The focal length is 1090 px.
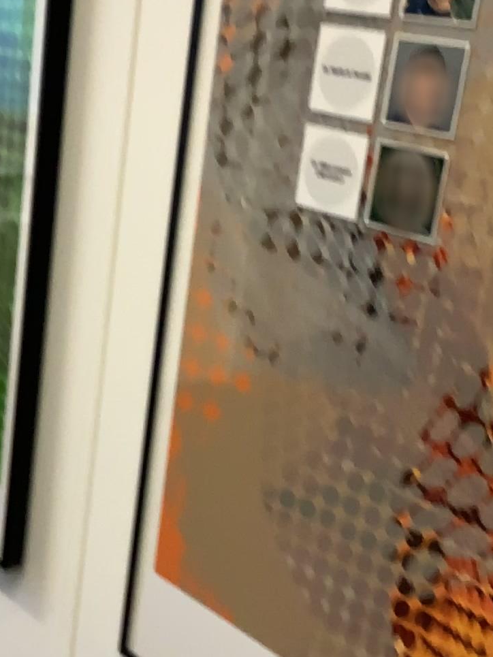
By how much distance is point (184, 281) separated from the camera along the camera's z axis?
3.75 feet

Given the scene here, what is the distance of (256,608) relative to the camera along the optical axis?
1.13m

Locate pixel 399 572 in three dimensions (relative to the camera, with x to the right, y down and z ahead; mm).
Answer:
(137, 219, 988)

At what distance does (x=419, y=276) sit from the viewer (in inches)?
36.9

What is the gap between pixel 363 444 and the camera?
101 centimetres

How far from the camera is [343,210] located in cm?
99

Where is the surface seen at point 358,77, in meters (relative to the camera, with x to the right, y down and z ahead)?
(0.10, -0.22, 0.96)

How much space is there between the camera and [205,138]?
1.10 meters

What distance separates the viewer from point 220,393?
1128mm

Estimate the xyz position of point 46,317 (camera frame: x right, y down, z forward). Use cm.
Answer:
(-25, -1, 136)

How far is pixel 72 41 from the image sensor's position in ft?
4.15

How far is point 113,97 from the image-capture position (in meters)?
1.22

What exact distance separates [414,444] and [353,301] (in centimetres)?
14

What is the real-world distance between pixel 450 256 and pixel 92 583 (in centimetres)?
68
